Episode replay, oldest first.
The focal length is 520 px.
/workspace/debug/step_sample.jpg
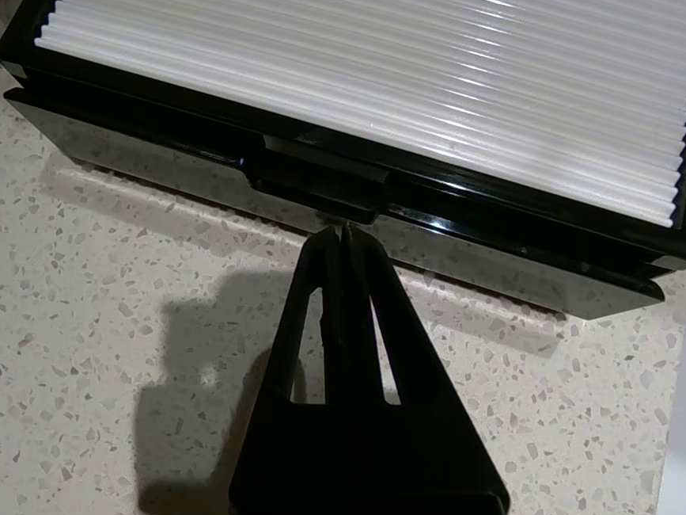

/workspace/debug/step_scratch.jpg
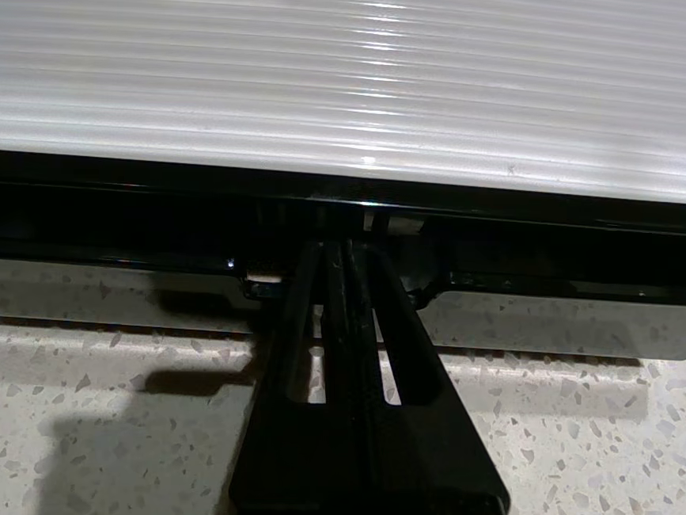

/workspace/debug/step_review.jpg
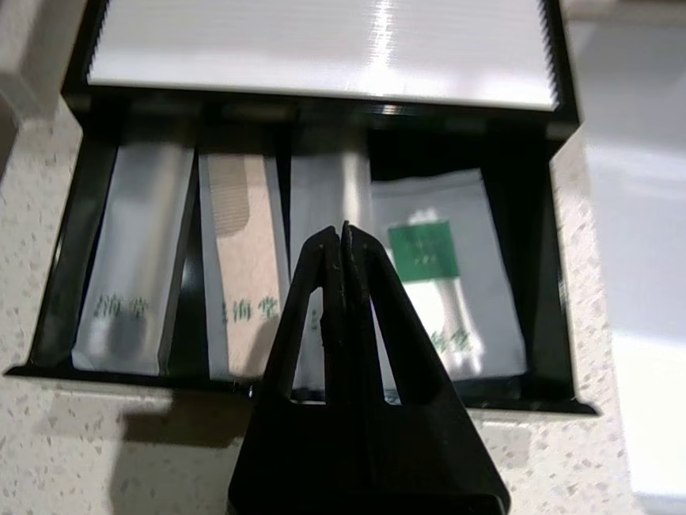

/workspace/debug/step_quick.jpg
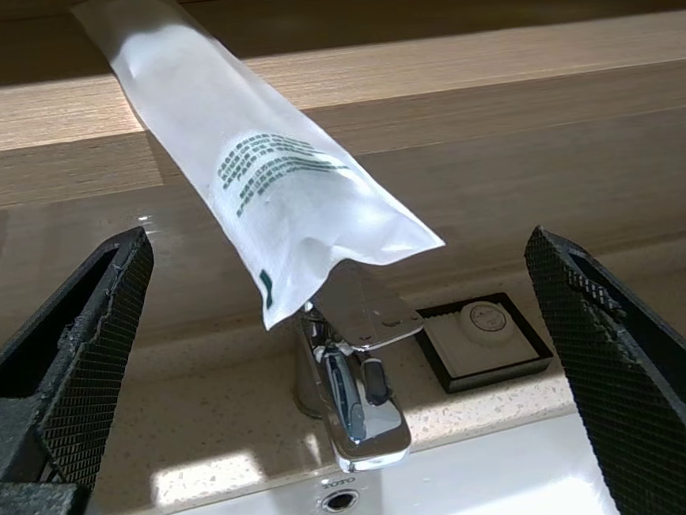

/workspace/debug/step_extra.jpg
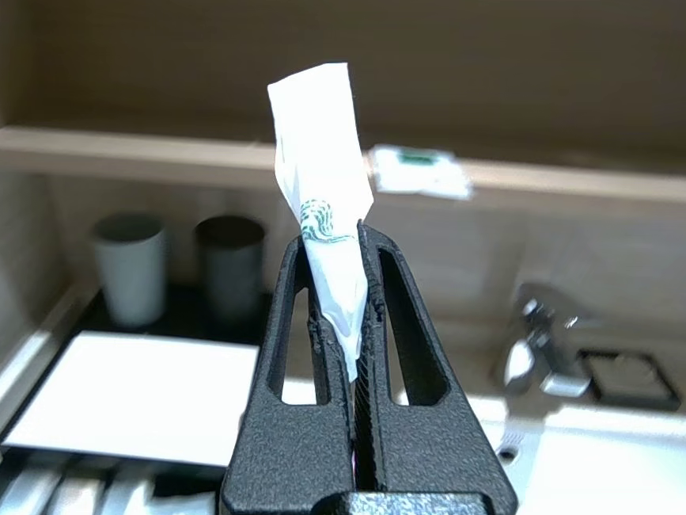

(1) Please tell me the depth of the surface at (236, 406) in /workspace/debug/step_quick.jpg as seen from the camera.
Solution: 42 cm
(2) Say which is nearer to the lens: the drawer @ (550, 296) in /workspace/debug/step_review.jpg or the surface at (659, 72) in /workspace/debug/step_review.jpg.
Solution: the drawer @ (550, 296) in /workspace/debug/step_review.jpg
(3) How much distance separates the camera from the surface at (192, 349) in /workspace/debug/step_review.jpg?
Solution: 23 cm
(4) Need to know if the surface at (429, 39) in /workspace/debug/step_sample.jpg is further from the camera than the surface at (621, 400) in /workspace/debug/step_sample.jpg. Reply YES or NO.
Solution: NO
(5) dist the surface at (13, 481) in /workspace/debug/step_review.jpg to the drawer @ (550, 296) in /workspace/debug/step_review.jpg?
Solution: 24 cm
